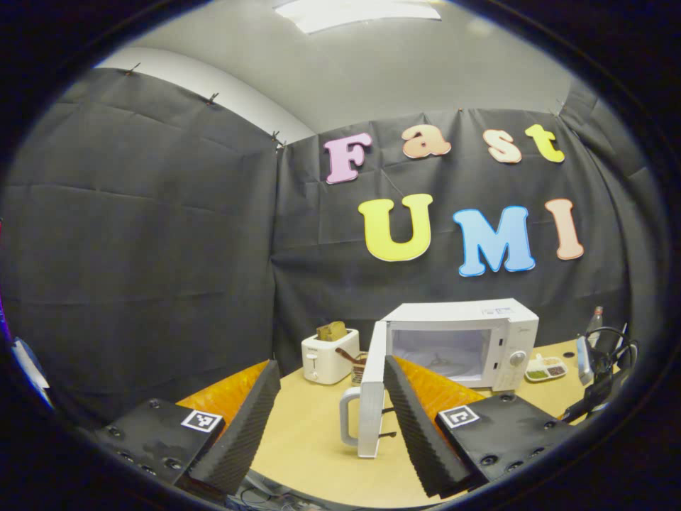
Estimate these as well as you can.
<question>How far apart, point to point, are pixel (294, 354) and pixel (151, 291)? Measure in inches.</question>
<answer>Straight line: 32.1 inches.</answer>
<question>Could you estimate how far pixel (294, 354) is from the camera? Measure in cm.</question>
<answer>It's roughly 110.8 centimetres from the lens.</answer>
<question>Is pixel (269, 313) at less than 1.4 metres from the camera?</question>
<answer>Yes</answer>
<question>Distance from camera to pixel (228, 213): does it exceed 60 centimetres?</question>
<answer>Yes</answer>
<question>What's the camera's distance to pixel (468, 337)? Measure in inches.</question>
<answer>Its depth is about 23.9 inches.</answer>
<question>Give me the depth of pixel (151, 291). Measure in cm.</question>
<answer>60.3 centimetres, roughly.</answer>
